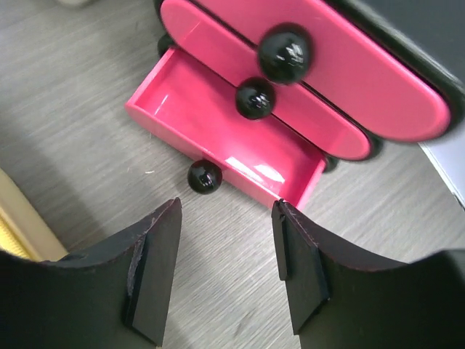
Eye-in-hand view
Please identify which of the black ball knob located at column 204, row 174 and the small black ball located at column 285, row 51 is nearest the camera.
The small black ball
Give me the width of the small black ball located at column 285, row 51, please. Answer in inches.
1.1in
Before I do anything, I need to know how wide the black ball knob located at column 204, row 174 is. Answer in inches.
1.2in
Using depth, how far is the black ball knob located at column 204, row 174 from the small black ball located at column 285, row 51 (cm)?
12.3cm
